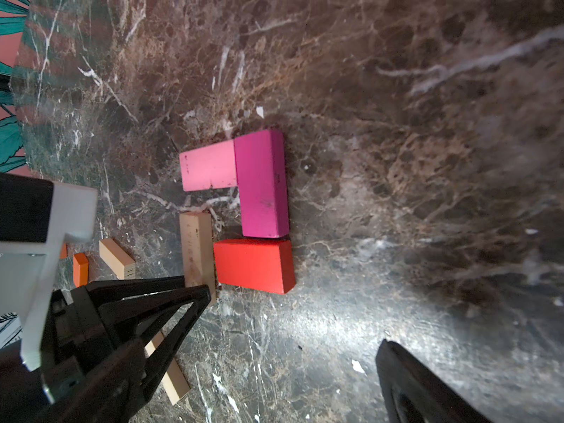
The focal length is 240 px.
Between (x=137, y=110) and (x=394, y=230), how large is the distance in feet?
0.84

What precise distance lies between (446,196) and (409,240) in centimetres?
2.4

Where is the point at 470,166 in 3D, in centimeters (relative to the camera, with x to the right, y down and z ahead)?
(7.6, -1.7, 10.6)

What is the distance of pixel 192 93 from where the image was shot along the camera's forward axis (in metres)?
0.19

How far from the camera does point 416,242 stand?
11.9cm

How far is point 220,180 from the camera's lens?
0.534ft

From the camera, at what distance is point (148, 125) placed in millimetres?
227

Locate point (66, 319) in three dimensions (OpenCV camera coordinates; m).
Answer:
(-0.133, 0.062, 0.132)

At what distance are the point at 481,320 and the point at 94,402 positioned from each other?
0.483 feet

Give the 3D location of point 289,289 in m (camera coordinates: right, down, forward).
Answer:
(0.004, 0.047, 0.153)

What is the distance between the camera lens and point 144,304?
0.15 metres

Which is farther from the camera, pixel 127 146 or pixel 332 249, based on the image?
pixel 127 146

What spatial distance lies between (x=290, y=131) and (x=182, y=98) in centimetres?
11.1

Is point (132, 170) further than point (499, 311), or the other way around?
point (132, 170)

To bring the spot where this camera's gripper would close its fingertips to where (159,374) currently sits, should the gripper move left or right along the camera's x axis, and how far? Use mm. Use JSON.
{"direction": "left", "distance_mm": 77}

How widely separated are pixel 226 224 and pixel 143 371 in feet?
0.36

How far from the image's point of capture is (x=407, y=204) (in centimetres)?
11.9

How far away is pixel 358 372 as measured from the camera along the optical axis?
14.3 centimetres

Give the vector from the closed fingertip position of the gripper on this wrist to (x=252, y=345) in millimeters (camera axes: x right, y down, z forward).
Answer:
(-15, 49, 95)

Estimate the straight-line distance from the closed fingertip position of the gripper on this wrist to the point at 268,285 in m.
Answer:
0.06

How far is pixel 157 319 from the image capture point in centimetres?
18.4

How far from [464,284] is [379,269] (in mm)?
34

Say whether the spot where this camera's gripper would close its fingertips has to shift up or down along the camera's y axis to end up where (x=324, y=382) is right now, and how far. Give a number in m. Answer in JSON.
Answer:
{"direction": "down", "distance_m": 0.051}

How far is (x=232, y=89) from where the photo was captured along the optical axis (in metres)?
0.17

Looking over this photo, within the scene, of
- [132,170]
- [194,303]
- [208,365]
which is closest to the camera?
[194,303]

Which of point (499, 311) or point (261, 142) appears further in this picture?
point (261, 142)

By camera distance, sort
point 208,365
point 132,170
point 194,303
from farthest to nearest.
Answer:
point 132,170, point 208,365, point 194,303
